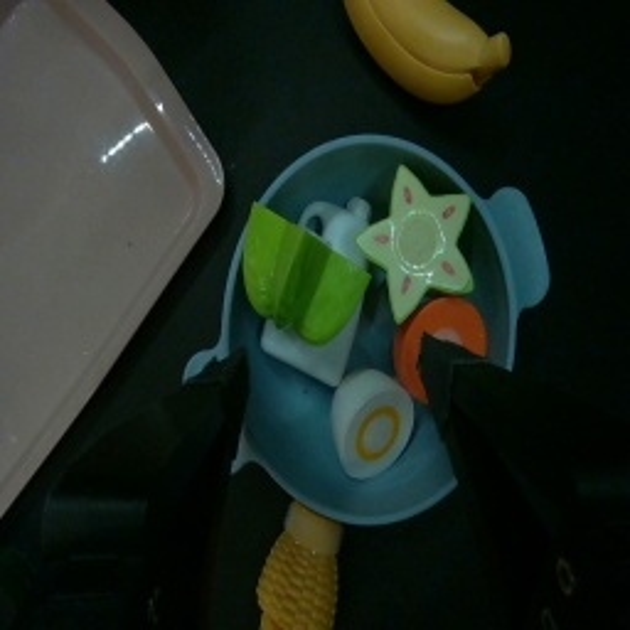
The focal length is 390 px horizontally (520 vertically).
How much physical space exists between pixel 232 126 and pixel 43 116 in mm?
106

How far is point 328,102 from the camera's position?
8.93 inches

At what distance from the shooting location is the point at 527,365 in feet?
0.74

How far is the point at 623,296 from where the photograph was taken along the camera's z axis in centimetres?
23.2

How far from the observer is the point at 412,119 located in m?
0.23

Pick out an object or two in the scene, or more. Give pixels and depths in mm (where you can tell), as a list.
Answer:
- halved boiled egg (372, 426)
- banana (431, 38)
- pink tray (75, 235): 213 mm
- blue bowl (505, 259)
- green star slice (414, 239)
- green wedge (301, 269)

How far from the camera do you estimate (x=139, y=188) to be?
215 millimetres

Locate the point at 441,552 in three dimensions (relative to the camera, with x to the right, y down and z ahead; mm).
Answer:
(73, 101, 219)

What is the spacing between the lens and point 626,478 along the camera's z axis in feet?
0.23

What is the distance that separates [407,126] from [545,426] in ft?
0.58

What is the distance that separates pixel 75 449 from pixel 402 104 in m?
0.24

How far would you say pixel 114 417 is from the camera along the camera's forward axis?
21.4 centimetres

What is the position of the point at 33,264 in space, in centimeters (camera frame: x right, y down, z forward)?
(-15.6, -2.1, 21.2)

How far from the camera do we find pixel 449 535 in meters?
0.22

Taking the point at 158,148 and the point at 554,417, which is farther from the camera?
the point at 158,148

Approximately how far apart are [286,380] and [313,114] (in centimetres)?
11.7

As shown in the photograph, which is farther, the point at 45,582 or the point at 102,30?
the point at 102,30
